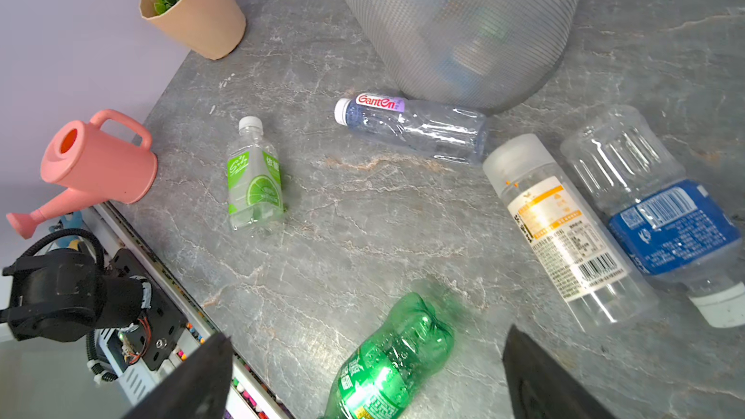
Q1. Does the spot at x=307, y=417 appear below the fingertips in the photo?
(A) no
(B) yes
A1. B

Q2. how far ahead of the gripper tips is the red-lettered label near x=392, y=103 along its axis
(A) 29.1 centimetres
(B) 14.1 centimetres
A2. A

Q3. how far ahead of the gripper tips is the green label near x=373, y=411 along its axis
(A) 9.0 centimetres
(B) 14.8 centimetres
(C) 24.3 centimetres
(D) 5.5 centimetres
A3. A

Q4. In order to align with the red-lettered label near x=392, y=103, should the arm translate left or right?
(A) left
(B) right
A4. B

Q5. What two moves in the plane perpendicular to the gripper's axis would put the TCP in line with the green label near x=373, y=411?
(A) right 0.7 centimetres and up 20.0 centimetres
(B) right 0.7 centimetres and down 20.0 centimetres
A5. B

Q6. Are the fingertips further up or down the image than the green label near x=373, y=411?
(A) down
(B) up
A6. B

